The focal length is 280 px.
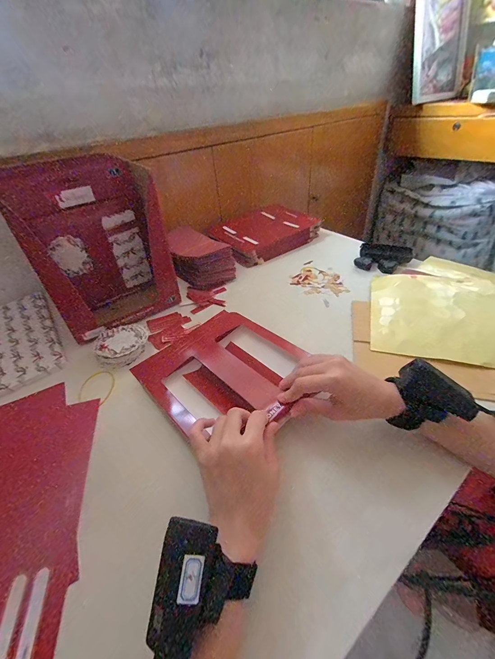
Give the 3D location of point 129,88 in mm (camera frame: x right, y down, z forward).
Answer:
(-249, -507, 588)

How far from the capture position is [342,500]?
30.0cm

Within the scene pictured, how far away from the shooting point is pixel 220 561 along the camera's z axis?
0.673 ft

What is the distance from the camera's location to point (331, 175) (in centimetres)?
129.8

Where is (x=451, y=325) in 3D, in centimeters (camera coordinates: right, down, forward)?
(32.5, -0.6, 44.6)

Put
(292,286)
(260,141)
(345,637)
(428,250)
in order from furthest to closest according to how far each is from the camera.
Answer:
(428,250) → (260,141) → (292,286) → (345,637)

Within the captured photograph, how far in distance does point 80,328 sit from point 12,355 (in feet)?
0.361

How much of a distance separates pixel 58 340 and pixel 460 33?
1.846 m

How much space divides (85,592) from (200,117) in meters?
0.901

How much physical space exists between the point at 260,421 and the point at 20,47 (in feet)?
2.350

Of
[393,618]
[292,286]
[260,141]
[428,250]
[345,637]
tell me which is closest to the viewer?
[345,637]

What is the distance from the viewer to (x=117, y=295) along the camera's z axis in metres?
0.545

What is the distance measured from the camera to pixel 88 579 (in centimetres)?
25.7

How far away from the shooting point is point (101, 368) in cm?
44.0

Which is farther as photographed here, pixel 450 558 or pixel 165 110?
pixel 165 110

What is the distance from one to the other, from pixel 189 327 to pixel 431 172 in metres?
1.284

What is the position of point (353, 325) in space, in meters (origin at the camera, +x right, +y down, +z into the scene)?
(0.187, -0.007, 0.492)

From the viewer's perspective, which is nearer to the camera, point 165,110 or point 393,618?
point 393,618

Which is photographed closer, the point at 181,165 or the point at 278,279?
the point at 278,279

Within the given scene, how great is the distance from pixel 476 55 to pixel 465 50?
0.104 m

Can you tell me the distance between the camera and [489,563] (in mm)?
283

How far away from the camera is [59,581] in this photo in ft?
0.956

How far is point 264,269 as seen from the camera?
2.146 feet
